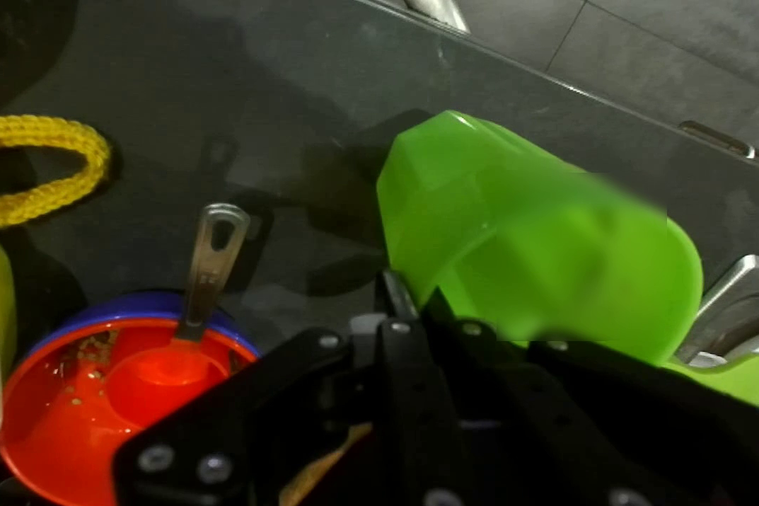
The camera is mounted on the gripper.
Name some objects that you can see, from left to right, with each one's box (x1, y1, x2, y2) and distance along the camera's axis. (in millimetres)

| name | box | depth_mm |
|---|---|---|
| blue bowl | [26, 291, 260, 357] | 249 |
| metal measuring spoon | [167, 204, 250, 384] | 219 |

